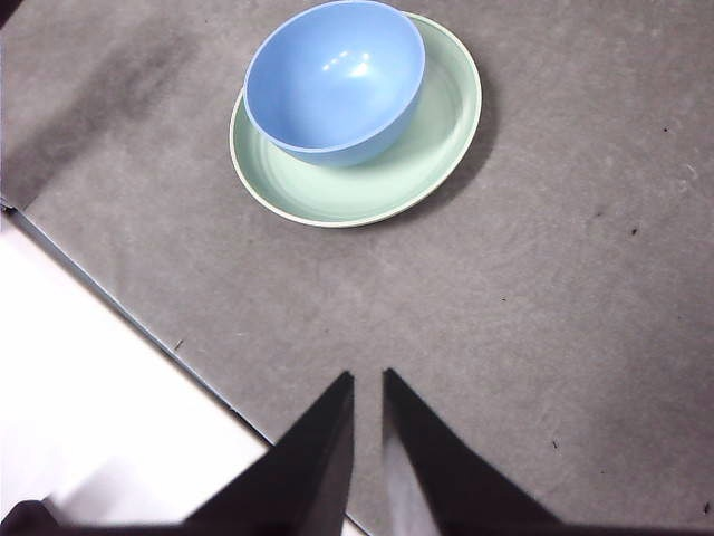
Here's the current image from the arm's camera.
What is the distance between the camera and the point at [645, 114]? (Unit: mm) 361
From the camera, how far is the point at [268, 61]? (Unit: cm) 38.6
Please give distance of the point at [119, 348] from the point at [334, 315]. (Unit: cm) 16.9
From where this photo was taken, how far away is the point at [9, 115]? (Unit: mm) 509
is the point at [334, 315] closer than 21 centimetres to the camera No.
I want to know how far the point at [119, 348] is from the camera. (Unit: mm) 385
